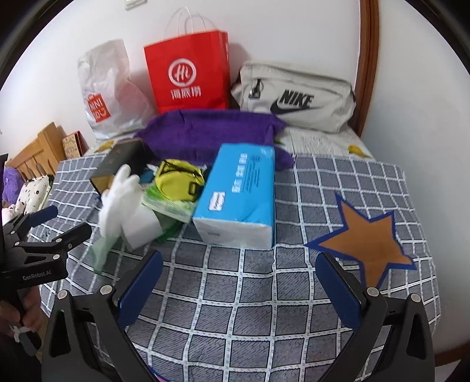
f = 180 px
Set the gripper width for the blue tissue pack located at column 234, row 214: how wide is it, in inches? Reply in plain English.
The breadth of the blue tissue pack located at column 234, row 214 is about 3.4 in.

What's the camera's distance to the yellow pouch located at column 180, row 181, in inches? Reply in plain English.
The yellow pouch located at column 180, row 181 appears at a camera distance of 9.3 in.

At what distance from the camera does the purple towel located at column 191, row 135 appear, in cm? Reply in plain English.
The camera sees the purple towel located at column 191, row 135 at a depth of 42.5 cm.

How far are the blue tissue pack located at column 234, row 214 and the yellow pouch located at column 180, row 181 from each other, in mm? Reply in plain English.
The vector from the blue tissue pack located at column 234, row 214 to the yellow pouch located at column 180, row 181 has a length of 95 mm.

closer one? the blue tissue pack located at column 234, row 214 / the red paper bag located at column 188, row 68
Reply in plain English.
Between the blue tissue pack located at column 234, row 214 and the red paper bag located at column 188, row 68, the one that comes first in depth is the blue tissue pack.

